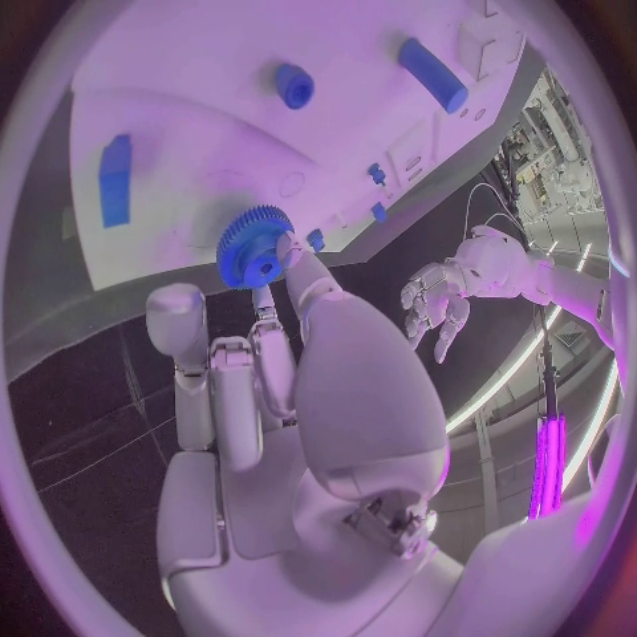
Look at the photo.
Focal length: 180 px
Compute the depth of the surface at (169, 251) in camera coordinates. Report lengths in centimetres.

10.6 cm

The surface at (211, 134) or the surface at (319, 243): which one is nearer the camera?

the surface at (211, 134)

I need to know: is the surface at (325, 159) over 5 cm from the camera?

yes

